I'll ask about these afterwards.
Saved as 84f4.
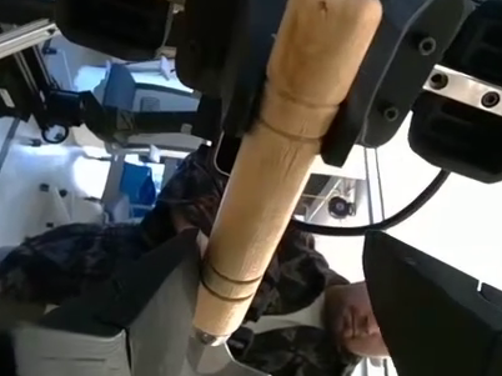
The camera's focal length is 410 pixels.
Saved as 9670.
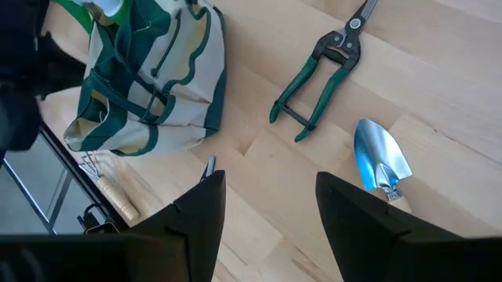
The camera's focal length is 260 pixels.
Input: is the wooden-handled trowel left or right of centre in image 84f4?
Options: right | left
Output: left
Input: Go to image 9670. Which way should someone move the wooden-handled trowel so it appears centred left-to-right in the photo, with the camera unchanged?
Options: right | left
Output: left
